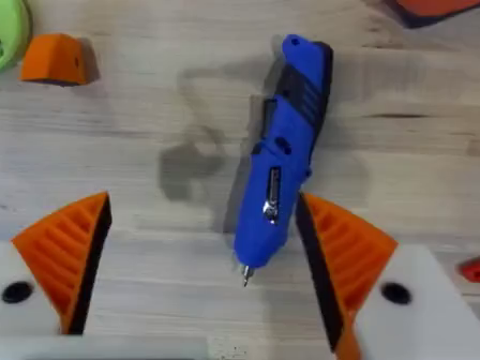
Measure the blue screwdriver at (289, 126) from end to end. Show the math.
Actual size ≈ 20.0 cm
Edges: (254, 269), (311, 41)
Size in pixels = sqrt((311 - 254)^2 + (269 - 41)^2) = 235 px
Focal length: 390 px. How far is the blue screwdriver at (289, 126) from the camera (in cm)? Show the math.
Distance = focal length * actual size / size in pixels = 390 * 20.0 / 235 = 33.2 cm
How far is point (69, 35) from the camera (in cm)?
35.3
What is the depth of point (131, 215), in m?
0.388
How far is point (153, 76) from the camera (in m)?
0.358
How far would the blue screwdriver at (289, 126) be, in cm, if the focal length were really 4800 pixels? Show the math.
Distance = focal length * actual size / size in pixels = 4800 * 20.0 / 235 = 408.5 cm
